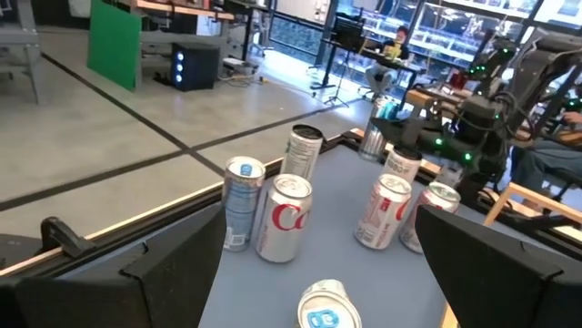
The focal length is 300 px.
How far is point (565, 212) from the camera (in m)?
0.464
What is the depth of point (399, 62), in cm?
309.3
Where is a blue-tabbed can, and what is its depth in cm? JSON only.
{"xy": [245, 169], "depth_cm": 40.0}
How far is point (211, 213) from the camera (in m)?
0.097
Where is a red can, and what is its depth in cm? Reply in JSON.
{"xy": [287, 199], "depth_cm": 39.0}
